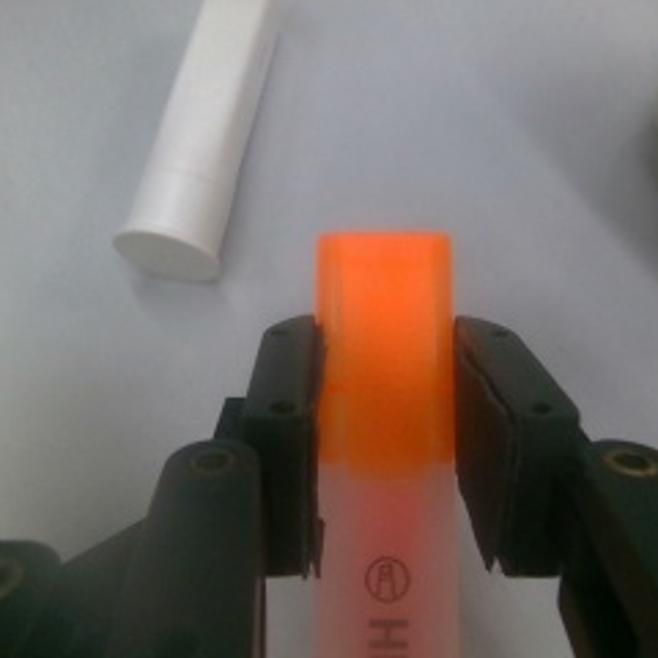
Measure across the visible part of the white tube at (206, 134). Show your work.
Real size ~ 2.1 cm
Edges: (163, 124), (245, 144)
Apparent size = sqrt((245 - 163)**2 + (144 - 124)**2) = 84 px
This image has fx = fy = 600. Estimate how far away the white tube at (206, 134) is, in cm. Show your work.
Distance from the camera = focal length * real size / apparent size = 600 * 2.1 / 84 = 15.0 cm
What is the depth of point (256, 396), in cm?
7.4
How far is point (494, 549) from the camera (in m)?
0.075
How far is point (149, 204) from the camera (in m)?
0.141
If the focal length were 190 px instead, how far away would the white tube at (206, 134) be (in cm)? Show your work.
Distance from the camera = focal length * real size / apparent size = 190 * 2.1 / 84 = 4.8 cm
